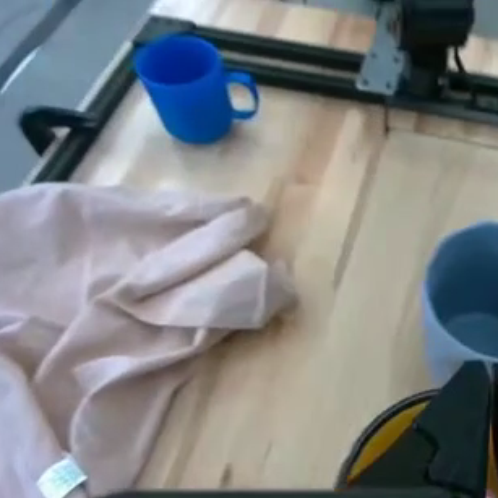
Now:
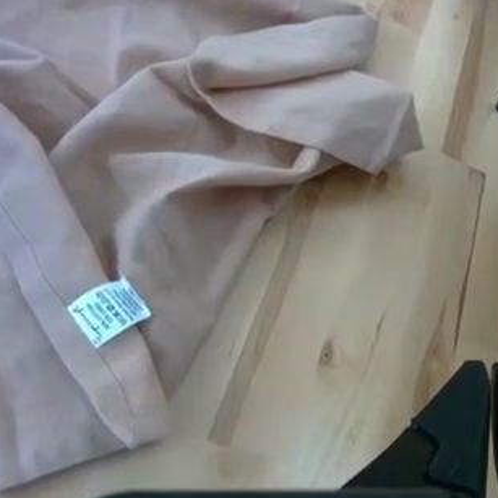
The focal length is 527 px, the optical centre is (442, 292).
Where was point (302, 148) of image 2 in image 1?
[196, 329]
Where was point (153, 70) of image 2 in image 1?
[97, 300]
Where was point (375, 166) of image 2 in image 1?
[259, 323]
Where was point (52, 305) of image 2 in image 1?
[29, 483]
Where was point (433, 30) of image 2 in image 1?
[331, 179]
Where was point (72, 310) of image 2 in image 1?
[39, 484]
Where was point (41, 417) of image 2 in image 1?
out of view
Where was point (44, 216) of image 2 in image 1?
[25, 424]
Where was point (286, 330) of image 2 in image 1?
[197, 464]
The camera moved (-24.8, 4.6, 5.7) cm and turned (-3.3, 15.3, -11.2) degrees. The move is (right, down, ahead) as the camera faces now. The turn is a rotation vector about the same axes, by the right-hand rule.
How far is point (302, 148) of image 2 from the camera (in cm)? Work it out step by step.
Same point in image 1: (196, 329)
Lens distortion: small
With the camera's turn undone = (196, 329) rotated by (3.3, -15.3, 11.2) degrees = (-5, 230)
Shift in x = -5 - 302 = -307 px
Pixels from centre = -5 - 442 = -447 px
Depth = (focal length · move right - pixels from centre · move ahead) / shift = (527 · (-24.8) - (-447) · 5.7) / (-307) = (-13069.6 - (-2547.9)) / (-307) = -10521.7 / (-307) = 34.3 cm
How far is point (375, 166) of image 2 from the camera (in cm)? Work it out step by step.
Same point in image 1: (259, 323)
Lens distortion: small
With the camera's turn undone = (259, 323) rotated by (3.3, -15.3, 11.2) degrees = (81, 238)
Shift in x = 81 - 375 = -294 px
Pixels from centre = 81 - 442 = -361 px
Depth = (focal length · move right - pixels from centre · move ahead) / shift = (527 · (-24.8) - (-361) · 5.7) / (-294) = (-13069.6 - (-2057.7)) / (-294) = -11011.9 / (-294) = 37.5 cm
